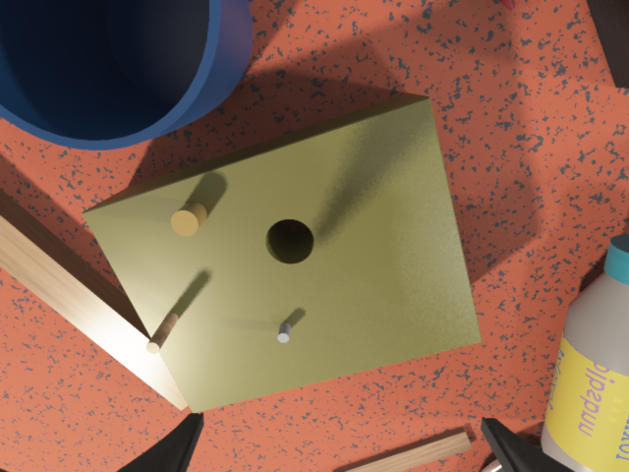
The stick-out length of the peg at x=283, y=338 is 0.8 cm.
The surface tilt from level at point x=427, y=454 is 0 degrees.
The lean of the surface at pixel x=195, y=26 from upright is 90 degrees.
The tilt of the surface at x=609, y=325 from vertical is 27 degrees.
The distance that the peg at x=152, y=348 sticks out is 2.0 cm.
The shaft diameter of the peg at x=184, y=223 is 1.0 cm.
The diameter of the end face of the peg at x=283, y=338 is 0.5 cm.
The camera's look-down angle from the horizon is 69 degrees.
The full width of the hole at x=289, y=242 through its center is 1.8 cm.
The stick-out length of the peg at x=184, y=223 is 1.1 cm.
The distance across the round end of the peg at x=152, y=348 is 0.5 cm.
